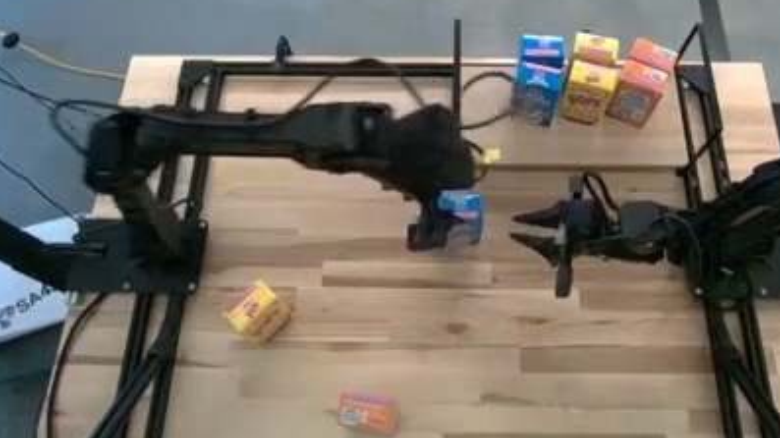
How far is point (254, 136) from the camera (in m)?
0.676
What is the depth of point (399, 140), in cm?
71.5
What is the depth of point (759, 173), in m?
0.734
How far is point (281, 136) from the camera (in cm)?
68.4
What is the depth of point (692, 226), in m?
0.851
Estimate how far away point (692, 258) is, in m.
0.861
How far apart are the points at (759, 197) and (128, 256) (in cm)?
87.7
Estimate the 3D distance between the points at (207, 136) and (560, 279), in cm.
50.2
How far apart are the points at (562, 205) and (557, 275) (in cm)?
11.3
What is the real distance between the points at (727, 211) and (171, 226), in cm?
76.0
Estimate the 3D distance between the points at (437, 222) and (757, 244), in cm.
45.9
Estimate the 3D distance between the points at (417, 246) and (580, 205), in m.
0.237
